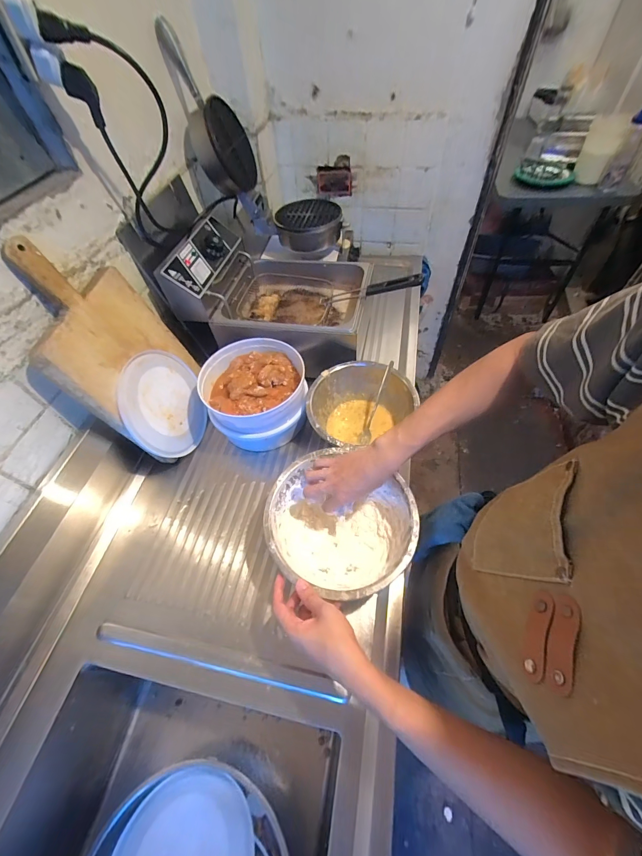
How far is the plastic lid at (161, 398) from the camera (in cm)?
64.8
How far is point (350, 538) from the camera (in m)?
0.493
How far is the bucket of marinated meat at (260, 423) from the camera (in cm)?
69.4
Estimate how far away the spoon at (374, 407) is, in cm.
68.6
